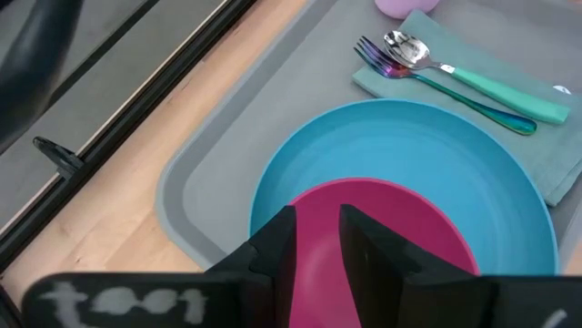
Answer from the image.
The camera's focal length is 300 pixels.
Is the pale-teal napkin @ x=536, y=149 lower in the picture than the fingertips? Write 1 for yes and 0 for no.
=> 0
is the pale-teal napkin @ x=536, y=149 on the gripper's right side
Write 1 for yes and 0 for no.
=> 1
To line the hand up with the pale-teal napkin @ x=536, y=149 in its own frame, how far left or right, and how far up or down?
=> right: 22.6 cm / down: 2.5 cm
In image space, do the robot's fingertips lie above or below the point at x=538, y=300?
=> above
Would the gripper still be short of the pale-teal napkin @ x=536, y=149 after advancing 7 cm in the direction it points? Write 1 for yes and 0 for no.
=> 1
